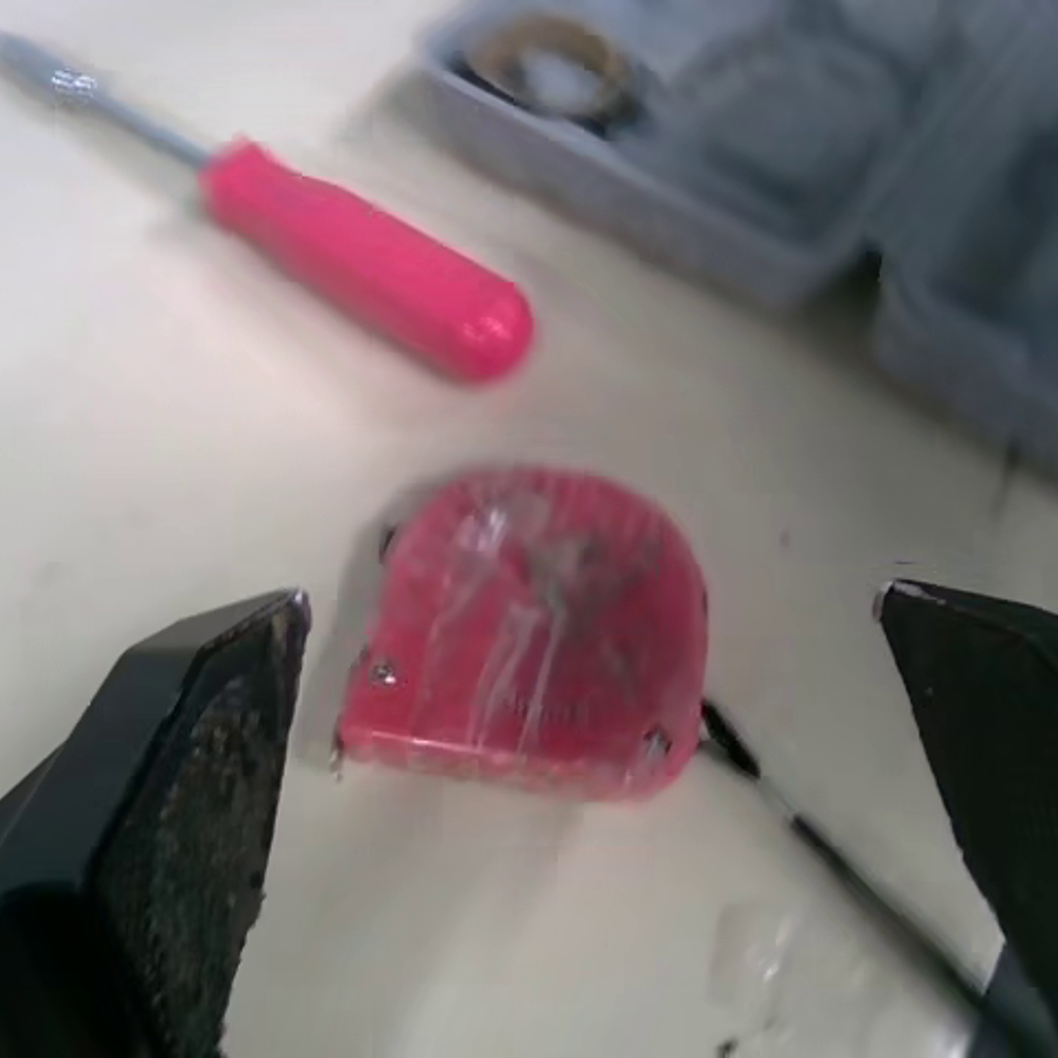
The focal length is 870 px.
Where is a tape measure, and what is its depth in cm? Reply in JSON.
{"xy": [525, 627], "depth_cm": 14.3}
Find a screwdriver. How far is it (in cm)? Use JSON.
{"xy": [360, 256], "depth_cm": 18.0}
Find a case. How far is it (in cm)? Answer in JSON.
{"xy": [801, 131], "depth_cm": 20.7}
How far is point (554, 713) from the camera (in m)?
0.14
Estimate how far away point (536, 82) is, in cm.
21.1
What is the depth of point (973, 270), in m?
0.19
